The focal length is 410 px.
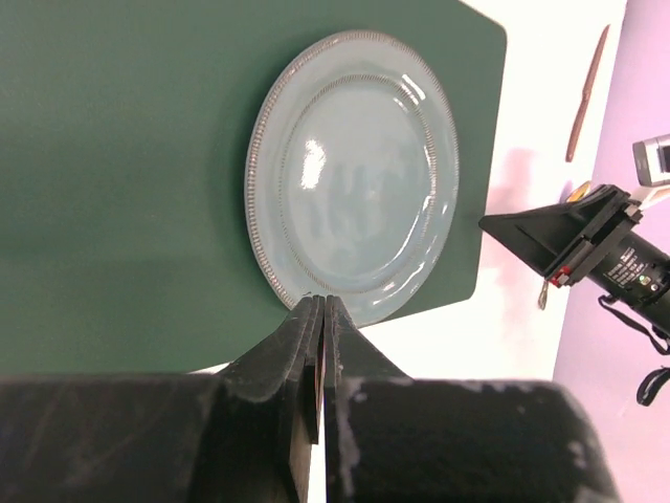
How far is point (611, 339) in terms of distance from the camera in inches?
28.50

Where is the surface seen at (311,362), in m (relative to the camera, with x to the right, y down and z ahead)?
(-0.006, 0.024, 0.091)

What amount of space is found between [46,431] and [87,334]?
0.223 metres

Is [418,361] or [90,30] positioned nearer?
[90,30]

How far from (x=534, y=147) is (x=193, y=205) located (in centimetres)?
45.1

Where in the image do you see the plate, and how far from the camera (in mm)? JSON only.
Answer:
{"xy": [351, 168], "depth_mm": 308}

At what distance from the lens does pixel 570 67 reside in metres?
0.540

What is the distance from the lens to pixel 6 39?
17.6cm

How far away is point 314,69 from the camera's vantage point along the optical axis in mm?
260

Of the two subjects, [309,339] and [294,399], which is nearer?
[294,399]

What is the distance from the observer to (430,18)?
13.39 inches

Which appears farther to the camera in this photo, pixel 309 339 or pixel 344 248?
pixel 344 248

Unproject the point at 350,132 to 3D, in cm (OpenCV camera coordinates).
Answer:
(0.9, -9.0, 30.0)

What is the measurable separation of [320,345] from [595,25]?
0.684 m

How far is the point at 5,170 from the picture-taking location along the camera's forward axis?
0.184 metres

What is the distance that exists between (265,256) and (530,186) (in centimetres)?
40.9

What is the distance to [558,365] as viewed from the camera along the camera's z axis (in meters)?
0.798

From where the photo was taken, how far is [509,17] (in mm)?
415
